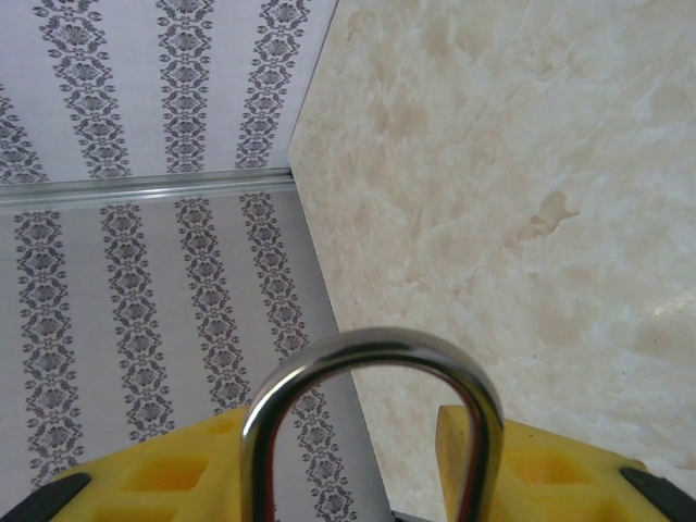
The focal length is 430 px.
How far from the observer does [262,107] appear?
0.759 m

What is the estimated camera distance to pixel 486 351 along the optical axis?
1.415ft

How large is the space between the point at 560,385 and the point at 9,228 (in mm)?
885

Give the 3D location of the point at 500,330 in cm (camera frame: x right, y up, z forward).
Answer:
(14.6, -6.2, 40.9)

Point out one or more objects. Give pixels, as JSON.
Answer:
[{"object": "silver shackle", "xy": [370, 375]}]

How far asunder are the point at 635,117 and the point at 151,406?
761 millimetres

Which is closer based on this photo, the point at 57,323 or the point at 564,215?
the point at 564,215

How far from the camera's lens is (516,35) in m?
0.340

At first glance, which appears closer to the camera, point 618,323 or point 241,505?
point 241,505

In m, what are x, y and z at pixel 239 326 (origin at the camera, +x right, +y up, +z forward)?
(-0.208, -0.117, 0.821)

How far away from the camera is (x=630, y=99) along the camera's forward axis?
0.270 metres

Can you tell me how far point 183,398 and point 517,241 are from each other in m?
0.622

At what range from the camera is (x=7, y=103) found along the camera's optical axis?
601 millimetres

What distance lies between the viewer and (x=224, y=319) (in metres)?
0.817

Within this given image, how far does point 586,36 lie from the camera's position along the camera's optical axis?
288 millimetres

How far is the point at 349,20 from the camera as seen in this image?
575 millimetres

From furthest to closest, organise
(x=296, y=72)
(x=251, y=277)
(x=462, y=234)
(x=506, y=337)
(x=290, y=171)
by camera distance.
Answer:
(x=290, y=171) → (x=251, y=277) → (x=296, y=72) → (x=462, y=234) → (x=506, y=337)
